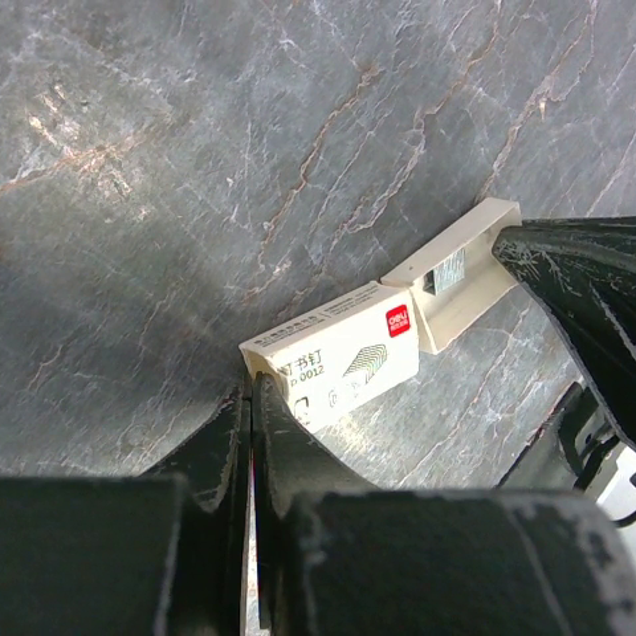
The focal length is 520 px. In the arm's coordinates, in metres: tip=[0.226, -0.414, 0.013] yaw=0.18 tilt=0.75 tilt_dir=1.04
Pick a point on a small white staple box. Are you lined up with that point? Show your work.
Small white staple box: pixel (349, 350)
Going straight down, the gripper lands at: (243, 382)
Gap right in the picture ≈ 0.024 m
Gap up in the picture ≈ 0.010 m
Picture right, in the arm's axes = (cos(yaw), sin(yaw)) = (cos(0.18), sin(0.18)) = (0.984, 0.179)
Picture up, in the arm's axes = (-sin(yaw), cos(yaw)) = (-0.179, 0.984)
Move = gap right × picture right + gap up × picture up = 0.024 × (0.984, 0.179) + 0.010 × (-0.179, 0.984) = (0.022, 0.014) m
New position = tip + move = (0.226, -0.414) + (0.022, 0.014) = (0.248, -0.400) m
Distance to move = √(0.022² + 0.014²) = 0.026 m
Lined up (within 0.02 m)? 0.026 ≥ 0.02, so no
